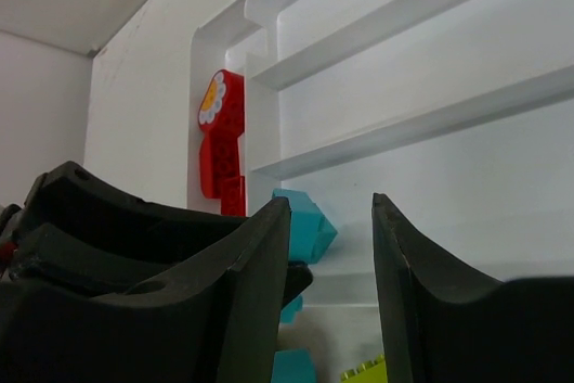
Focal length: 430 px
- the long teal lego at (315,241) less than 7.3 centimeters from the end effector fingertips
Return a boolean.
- False
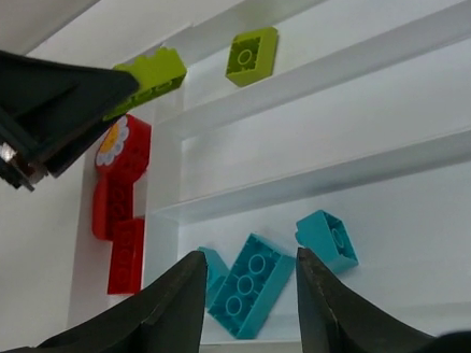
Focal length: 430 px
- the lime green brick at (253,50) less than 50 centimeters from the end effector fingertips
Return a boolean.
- True
